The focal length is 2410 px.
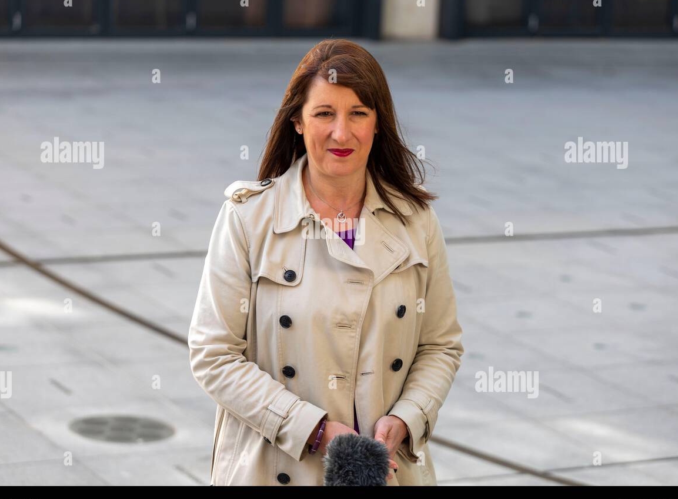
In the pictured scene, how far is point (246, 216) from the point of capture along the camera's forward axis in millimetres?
7117

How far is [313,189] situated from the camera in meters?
7.32

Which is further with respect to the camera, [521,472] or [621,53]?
[621,53]

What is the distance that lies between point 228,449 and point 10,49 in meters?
33.0

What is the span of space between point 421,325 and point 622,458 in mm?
6687

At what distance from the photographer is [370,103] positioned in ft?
22.8

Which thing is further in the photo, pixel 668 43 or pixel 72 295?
pixel 668 43

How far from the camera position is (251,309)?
279 inches

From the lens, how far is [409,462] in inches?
289

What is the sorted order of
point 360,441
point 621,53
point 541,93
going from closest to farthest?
point 360,441
point 541,93
point 621,53

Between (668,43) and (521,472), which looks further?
(668,43)

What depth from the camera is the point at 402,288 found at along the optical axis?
720 cm

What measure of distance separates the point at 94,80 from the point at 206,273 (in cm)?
2917

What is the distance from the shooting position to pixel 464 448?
14053mm

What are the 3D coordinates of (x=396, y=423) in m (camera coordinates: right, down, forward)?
(0.17, 0.51, 7.08)

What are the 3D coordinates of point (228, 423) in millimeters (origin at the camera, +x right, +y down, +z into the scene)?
(-333, 525, 7263)

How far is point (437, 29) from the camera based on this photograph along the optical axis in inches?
1815

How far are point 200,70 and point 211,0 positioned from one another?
4.23m

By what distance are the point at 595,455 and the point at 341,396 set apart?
720cm

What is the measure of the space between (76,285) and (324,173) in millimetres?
12027

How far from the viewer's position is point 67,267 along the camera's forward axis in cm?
1982

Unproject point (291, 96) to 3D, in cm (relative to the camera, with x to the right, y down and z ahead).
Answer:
(-14, -45, 713)

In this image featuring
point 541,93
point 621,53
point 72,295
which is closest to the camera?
point 72,295
